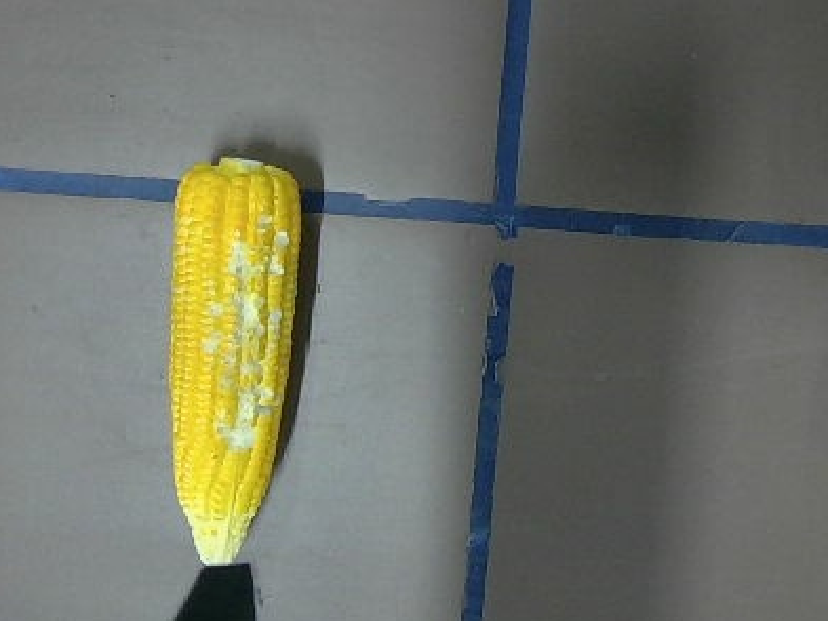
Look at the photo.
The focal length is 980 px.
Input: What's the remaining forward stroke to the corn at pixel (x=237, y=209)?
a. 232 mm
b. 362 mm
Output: a
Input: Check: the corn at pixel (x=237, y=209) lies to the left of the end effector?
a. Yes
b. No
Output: a
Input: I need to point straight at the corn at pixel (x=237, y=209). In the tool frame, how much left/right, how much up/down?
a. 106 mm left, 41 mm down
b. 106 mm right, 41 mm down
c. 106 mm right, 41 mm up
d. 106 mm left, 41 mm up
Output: d
